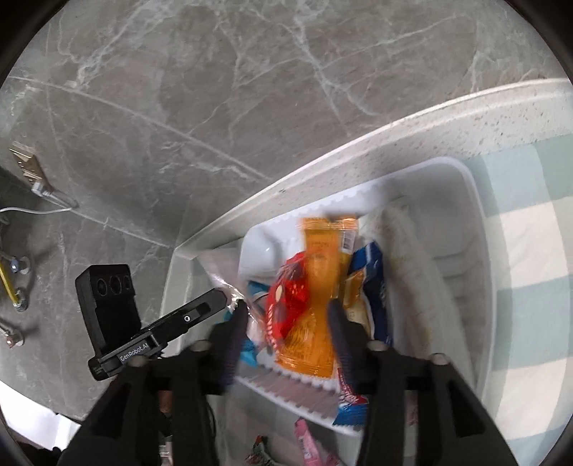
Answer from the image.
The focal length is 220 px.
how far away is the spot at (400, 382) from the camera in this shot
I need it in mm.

56 mm

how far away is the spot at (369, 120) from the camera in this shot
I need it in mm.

135 mm

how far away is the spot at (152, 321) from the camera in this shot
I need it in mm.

495 mm

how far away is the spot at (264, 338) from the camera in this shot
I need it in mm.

195 mm

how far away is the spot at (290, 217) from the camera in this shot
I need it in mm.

239 mm

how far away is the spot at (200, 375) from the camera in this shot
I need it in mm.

62 mm

